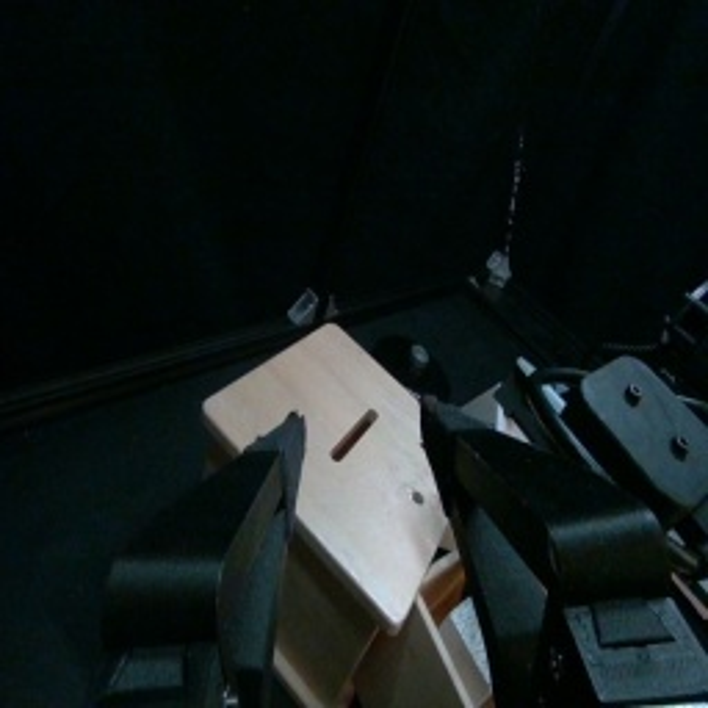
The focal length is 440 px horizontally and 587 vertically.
The z-distance from the camera to pixel <170, 651> is 6.8cm.
Going straight from pixel <590, 607> to pixel <117, 607> covers 7.7cm.
Looking through the camera, pixel <590, 607> is about 7.1cm away.
The camera sees pixel <117, 607> at a depth of 6.8cm.
Taking depth into account, pixel <170, 651> and pixel <587, 604> are 6.8cm apart.
